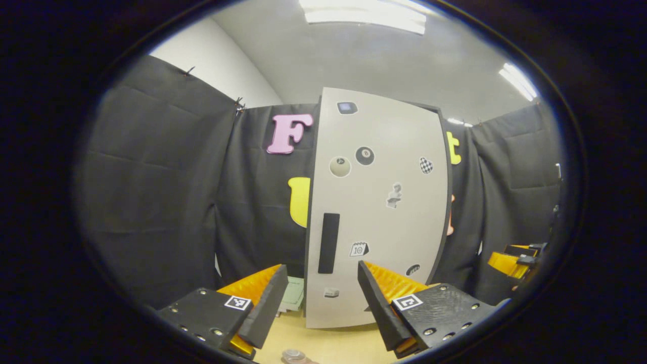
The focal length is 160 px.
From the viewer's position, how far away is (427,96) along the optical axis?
163.5cm

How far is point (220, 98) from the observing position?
95.2 centimetres

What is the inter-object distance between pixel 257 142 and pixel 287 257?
0.897m

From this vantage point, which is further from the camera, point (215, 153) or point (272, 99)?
point (272, 99)

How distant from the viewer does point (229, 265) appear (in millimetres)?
889

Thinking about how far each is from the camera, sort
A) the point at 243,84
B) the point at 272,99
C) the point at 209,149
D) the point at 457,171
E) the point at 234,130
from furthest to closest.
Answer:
the point at 272,99
the point at 243,84
the point at 234,130
the point at 209,149
the point at 457,171

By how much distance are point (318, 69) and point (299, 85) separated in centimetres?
53.1

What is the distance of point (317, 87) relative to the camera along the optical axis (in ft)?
7.241

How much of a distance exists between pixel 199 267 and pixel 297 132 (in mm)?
1246

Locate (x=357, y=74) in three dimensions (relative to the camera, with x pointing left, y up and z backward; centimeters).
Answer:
(-49.9, 177.5, -175.6)

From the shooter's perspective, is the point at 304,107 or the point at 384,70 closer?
the point at 304,107

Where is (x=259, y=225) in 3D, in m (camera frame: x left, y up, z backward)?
(0.399, -0.292, -0.930)

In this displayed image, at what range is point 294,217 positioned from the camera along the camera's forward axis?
2.979ft

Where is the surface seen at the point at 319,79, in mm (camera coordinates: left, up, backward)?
(44, 1834, -2001)

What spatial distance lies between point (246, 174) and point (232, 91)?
4.188 ft

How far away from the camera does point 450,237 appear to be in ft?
2.322

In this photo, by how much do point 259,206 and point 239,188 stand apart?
201mm

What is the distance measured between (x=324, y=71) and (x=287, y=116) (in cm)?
150.7

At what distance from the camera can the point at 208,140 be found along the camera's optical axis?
898mm

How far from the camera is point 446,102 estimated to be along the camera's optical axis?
1.160 meters

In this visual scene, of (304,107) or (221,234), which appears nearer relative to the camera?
(221,234)

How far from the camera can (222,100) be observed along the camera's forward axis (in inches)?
38.49

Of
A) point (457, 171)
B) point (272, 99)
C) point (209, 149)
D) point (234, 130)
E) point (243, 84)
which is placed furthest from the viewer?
point (272, 99)
